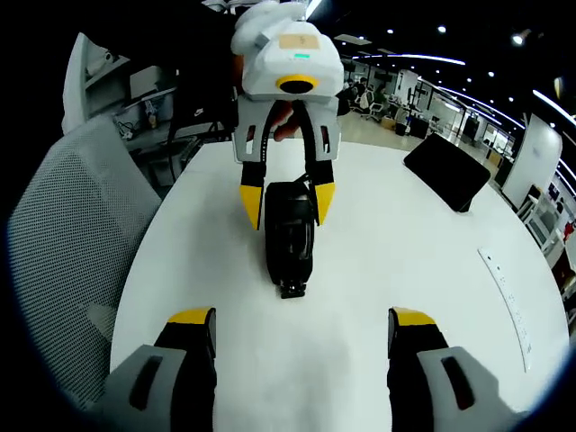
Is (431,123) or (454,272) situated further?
(431,123)

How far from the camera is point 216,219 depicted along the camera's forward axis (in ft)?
0.841

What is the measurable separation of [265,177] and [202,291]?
0.233 meters

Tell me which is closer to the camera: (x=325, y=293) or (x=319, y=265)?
(x=325, y=293)

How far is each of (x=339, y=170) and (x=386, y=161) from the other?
0.177 metres

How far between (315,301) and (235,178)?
0.861 ft

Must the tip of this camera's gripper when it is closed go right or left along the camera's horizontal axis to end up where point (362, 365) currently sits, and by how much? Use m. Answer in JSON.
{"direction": "right", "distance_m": 0.057}

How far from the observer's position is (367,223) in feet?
0.889

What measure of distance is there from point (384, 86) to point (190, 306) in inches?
253.42

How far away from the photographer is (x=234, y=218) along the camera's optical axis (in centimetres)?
26.0

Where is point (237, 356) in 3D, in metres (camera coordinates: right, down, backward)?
(-0.051, 0.120, -0.131)

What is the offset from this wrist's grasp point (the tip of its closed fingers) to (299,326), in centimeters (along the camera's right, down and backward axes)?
(0.0, 3.7, -3.4)

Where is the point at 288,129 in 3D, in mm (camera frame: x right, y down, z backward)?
(-7, -97, -187)

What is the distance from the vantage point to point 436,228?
0.904 feet

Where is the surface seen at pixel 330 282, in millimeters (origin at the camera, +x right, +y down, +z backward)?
(38, 67, -197)

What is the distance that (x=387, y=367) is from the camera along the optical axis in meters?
0.124

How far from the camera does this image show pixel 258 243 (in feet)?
0.756

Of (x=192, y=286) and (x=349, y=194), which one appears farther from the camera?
(x=349, y=194)

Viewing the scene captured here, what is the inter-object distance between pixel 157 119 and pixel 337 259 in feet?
4.747

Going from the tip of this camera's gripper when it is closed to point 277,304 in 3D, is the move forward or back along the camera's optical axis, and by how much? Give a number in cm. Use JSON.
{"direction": "forward", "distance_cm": 4.9}

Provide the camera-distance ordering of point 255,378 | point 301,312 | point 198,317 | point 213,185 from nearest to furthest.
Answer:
1. point 198,317
2. point 255,378
3. point 301,312
4. point 213,185

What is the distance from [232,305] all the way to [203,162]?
345mm

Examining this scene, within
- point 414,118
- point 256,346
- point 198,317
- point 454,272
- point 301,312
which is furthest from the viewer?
point 414,118

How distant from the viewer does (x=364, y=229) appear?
259 mm

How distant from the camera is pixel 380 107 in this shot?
408.5 centimetres

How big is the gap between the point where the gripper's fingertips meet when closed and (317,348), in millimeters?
58

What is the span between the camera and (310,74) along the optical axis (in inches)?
3.68
